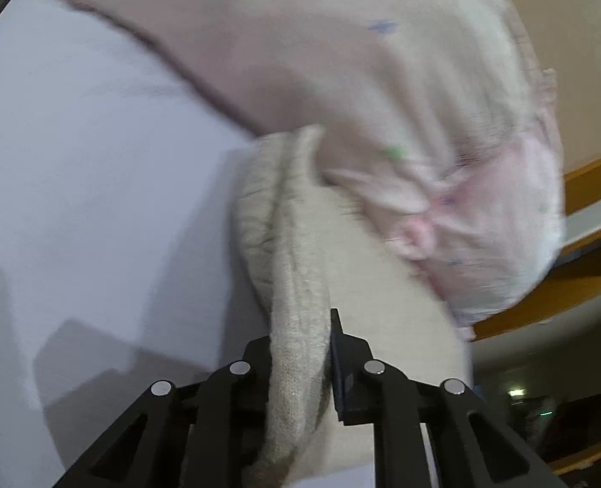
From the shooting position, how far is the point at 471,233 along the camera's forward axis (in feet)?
1.02

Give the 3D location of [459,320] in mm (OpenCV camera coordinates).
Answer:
(351, 167, 486)

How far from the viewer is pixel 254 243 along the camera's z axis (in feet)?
0.44

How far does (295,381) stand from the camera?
75 mm

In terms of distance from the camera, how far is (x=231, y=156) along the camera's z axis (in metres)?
0.17

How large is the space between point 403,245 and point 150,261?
11.38 inches

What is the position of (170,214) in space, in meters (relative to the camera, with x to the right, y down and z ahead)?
(-0.068, -0.016, 0.125)

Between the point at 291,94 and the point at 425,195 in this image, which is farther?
the point at 425,195

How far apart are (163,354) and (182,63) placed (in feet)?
0.62

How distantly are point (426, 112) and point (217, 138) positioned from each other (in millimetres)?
158

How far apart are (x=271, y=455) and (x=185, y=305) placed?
0.08 m

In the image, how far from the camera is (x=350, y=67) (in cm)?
13.4

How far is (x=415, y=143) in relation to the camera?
18.8 centimetres

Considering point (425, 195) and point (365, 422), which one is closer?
point (365, 422)

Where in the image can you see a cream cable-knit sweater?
(297,299)

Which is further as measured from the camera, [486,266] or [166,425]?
[486,266]

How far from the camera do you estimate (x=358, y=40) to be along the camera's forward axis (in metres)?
0.12

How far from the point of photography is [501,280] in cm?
37.2
